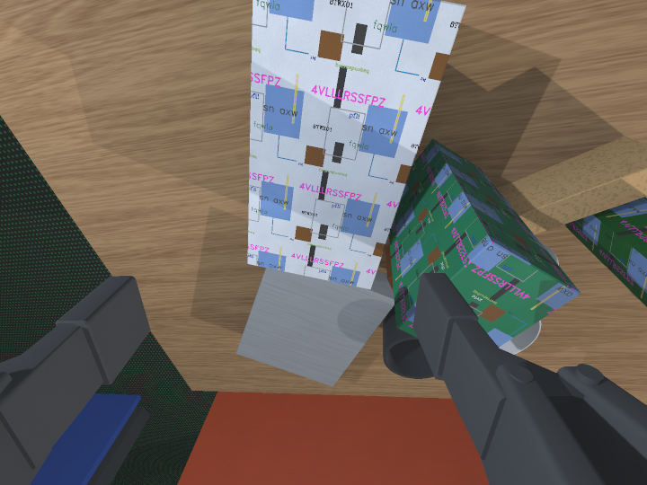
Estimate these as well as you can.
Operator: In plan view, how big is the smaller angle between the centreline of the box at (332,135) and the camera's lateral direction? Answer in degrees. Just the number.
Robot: 81
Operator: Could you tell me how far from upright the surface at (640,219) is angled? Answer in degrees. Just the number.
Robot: 0
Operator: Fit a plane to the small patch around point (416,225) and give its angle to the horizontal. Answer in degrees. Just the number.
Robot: 90
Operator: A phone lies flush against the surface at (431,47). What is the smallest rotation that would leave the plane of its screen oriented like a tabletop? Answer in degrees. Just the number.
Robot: 0
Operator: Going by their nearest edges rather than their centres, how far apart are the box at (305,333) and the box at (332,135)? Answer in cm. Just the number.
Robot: 2.2
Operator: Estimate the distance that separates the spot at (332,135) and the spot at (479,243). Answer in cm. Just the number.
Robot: 12.1
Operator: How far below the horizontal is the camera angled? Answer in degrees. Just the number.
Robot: 55
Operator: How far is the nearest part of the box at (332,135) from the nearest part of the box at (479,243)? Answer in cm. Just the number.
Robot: 0.5
